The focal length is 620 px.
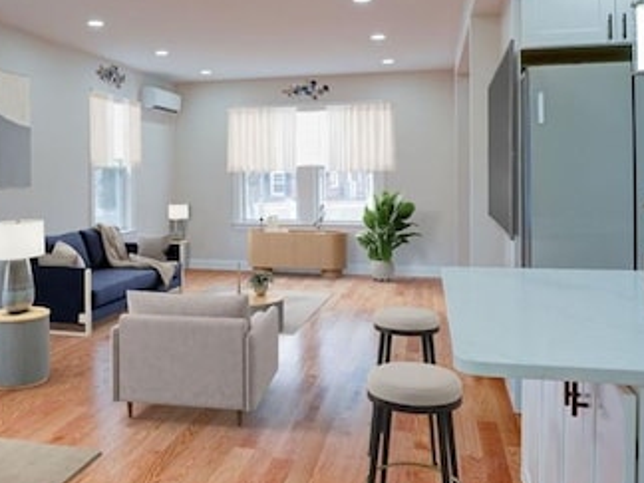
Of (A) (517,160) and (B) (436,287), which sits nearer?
(A) (517,160)

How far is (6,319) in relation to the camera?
3897 millimetres

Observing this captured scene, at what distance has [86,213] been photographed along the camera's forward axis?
6.78 meters

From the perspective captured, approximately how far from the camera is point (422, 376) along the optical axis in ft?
7.34

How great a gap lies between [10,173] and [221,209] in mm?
4004

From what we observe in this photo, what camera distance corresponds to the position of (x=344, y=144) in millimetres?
8715

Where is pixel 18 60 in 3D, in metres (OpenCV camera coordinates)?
(-2.87, -1.71, 5.47)

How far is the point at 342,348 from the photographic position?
507 centimetres

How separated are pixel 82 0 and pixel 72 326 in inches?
110

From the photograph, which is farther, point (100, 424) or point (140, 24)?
point (140, 24)

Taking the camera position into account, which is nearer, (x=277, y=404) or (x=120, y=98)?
(x=277, y=404)

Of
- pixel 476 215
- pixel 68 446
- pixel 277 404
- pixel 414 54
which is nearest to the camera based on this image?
pixel 68 446

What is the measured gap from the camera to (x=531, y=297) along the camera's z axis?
2175mm

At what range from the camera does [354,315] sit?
6.28 metres

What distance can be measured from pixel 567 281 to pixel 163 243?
17.8 feet

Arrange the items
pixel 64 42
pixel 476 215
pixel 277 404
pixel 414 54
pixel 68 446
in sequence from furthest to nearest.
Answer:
pixel 414 54 > pixel 64 42 > pixel 476 215 > pixel 277 404 > pixel 68 446

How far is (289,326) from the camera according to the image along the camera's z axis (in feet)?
18.7

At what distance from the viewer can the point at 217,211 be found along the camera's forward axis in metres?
9.21

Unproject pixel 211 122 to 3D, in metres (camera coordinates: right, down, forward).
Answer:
(-1.68, -1.80, 9.09)

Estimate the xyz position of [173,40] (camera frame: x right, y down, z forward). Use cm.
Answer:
(-156, -210, 619)

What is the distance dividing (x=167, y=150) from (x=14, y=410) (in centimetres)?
592

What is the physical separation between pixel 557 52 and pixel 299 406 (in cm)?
261

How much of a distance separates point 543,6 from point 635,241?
1.37 m
